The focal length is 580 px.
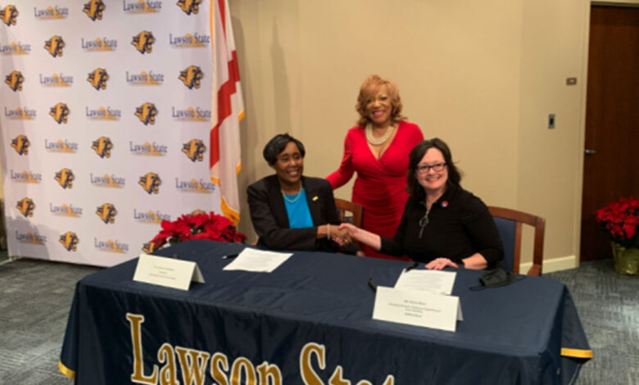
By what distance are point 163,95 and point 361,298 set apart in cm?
300

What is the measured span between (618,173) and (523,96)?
1225 mm

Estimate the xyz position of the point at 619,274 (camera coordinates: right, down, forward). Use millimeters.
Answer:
(2302, 631, 4461)

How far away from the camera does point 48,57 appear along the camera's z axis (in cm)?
461

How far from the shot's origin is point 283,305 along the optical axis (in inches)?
69.6

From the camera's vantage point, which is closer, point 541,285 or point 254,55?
point 541,285

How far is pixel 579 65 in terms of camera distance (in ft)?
14.5

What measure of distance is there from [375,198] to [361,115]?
429mm

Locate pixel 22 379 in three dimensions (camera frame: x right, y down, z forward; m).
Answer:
(-1.46, 0.92, 2.86)

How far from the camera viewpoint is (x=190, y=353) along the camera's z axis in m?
1.88

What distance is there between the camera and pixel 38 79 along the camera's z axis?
468cm

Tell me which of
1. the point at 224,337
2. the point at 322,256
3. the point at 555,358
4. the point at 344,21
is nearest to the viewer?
the point at 555,358

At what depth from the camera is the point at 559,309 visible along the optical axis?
5.64 ft

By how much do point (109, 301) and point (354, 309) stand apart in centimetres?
89

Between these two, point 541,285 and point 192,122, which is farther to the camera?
point 192,122

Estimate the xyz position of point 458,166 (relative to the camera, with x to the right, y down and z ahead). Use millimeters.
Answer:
(1034, -192, 4332)

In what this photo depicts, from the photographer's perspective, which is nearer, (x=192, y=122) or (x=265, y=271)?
(x=265, y=271)

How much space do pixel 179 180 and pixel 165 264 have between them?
242cm

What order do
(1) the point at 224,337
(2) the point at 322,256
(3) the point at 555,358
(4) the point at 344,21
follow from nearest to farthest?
(3) the point at 555,358
(1) the point at 224,337
(2) the point at 322,256
(4) the point at 344,21

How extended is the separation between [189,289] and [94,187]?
306 centimetres

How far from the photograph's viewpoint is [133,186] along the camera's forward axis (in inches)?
178

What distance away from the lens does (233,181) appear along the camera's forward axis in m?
3.99

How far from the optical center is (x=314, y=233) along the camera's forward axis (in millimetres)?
2492
